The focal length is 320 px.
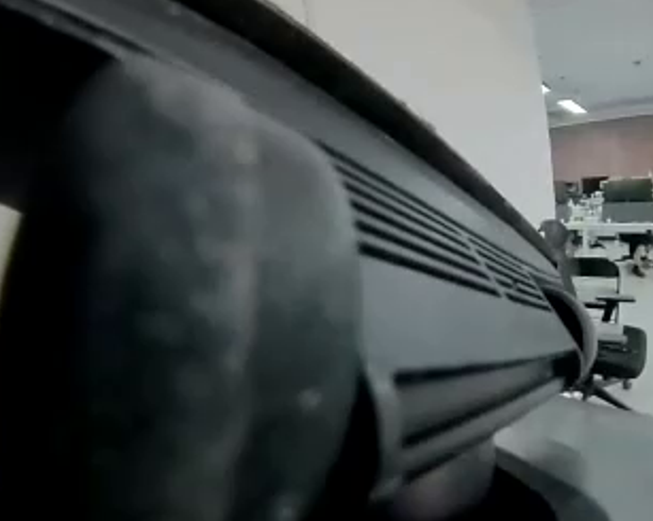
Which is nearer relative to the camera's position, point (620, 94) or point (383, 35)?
point (383, 35)

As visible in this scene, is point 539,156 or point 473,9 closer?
point 473,9

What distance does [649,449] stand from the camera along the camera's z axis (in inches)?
31.22

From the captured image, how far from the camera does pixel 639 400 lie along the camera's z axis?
1.278 meters

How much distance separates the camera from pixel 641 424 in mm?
931

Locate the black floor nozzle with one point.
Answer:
[205,277]

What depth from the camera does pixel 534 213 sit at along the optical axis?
177.5 cm

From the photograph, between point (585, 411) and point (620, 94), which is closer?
point (585, 411)

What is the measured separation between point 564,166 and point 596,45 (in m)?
2.456

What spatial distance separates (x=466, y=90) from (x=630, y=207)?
134.46 inches

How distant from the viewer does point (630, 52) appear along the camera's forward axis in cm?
232.9

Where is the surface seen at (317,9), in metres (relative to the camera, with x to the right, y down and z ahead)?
(-0.055, -0.754, 0.832)

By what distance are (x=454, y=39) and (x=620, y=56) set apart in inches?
140.56

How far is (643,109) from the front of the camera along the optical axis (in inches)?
133.67

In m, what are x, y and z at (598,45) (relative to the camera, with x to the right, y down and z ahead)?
(2.943, -2.502, 2.377)

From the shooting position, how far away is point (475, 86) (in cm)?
132.3

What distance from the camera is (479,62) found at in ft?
4.445

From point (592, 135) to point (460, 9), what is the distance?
4742mm
